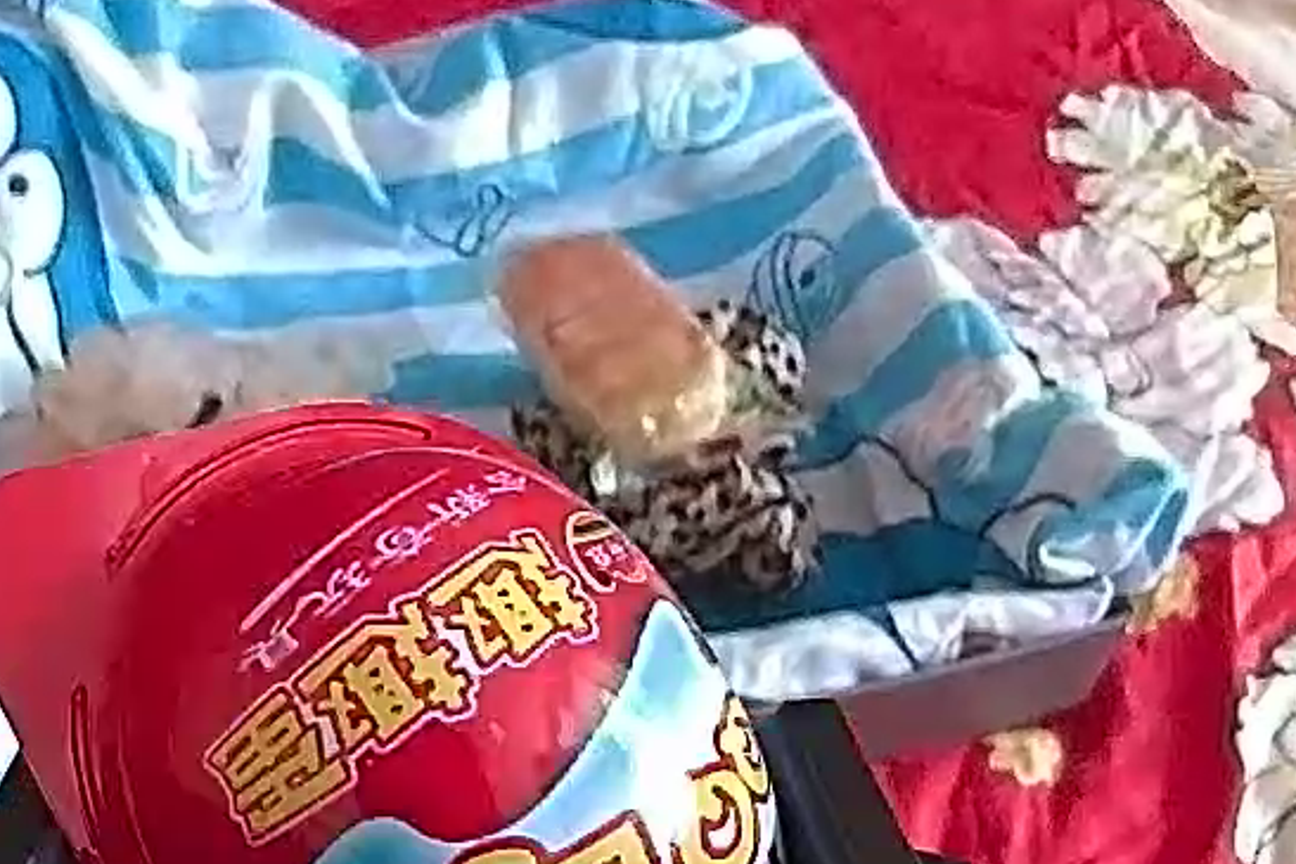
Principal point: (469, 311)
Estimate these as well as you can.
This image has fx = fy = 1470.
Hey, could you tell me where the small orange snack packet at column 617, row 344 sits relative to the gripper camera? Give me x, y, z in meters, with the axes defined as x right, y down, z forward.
(0.040, -0.001, 0.365)
